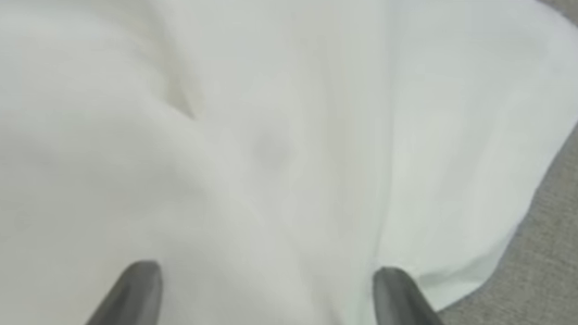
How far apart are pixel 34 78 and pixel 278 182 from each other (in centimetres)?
5.7

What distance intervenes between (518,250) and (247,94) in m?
0.097

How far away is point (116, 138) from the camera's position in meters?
0.113

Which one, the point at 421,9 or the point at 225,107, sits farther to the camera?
the point at 421,9

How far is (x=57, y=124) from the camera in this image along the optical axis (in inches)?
4.45

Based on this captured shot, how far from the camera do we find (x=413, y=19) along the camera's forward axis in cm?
14.4

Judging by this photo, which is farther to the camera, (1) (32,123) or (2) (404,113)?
(2) (404,113)

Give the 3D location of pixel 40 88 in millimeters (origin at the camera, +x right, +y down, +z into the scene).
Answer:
(-53, -16, 113)

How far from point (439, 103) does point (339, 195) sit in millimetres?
42

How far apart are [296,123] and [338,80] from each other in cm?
1.5

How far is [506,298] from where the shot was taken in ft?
0.509

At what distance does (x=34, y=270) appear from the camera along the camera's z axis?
115 mm

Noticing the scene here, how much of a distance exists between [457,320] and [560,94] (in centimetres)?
6.7

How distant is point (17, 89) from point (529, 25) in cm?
13.0

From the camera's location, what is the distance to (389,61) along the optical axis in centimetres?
13.6

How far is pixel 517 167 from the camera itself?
146 millimetres

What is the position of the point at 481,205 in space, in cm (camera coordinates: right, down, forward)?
(4.9, 1.2, 14.1)

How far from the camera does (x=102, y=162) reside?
0.372ft

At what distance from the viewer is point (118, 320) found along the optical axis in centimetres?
8.7

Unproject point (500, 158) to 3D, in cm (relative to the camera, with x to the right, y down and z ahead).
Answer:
(5.5, -0.1, 14.6)

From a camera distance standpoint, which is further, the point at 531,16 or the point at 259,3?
the point at 531,16
